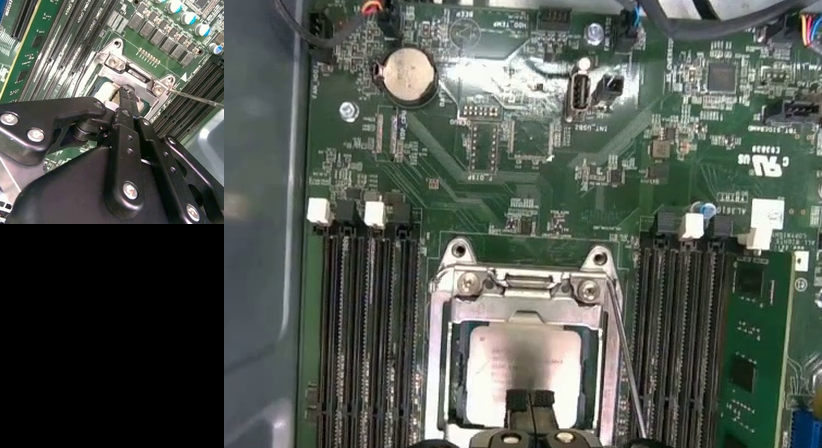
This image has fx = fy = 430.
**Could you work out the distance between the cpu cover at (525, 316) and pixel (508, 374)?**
2.3 cm

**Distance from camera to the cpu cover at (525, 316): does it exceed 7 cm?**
Yes

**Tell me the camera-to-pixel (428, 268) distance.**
16.9 cm

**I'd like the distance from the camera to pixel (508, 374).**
16.3 cm

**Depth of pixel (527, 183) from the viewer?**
17.2 cm

